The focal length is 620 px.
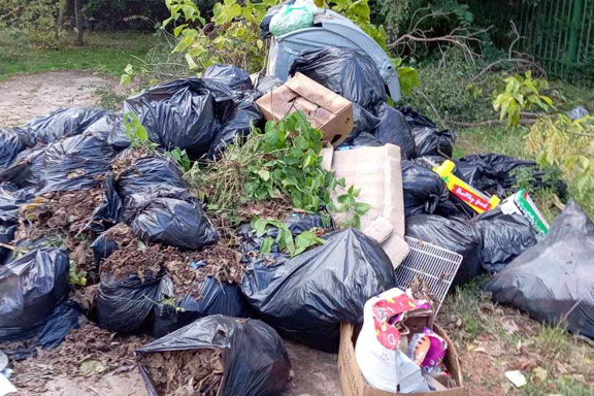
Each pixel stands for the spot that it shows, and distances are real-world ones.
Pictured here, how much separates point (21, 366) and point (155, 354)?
677 millimetres

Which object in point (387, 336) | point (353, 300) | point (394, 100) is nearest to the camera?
point (387, 336)

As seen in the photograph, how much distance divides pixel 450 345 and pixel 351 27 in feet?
10.7

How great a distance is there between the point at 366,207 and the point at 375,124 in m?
1.37

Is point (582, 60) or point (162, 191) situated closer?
point (162, 191)

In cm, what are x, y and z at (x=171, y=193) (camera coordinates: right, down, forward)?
(-63, -2, 309)

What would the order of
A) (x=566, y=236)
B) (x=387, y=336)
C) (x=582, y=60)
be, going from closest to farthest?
(x=387, y=336), (x=566, y=236), (x=582, y=60)

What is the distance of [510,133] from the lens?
6129mm

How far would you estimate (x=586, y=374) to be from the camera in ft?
9.11

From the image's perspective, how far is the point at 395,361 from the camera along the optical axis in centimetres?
222

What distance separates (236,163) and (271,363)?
1.22 meters

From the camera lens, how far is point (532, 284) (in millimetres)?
3115

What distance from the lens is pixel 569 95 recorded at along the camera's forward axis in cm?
796

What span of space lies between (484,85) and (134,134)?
177 inches

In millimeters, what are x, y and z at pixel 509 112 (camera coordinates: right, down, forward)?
(1141, -456, 3356)

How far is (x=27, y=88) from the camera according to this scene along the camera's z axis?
26.9 ft

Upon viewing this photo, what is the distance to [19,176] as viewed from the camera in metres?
3.64

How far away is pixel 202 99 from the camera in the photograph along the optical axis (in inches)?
145

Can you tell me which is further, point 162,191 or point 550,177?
point 550,177

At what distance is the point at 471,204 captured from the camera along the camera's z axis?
3947mm

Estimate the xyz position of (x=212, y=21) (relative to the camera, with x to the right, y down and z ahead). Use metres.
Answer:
(-0.79, -1.67, 5.86)

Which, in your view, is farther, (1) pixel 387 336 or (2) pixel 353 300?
(2) pixel 353 300

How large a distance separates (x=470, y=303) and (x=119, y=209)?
74.6 inches
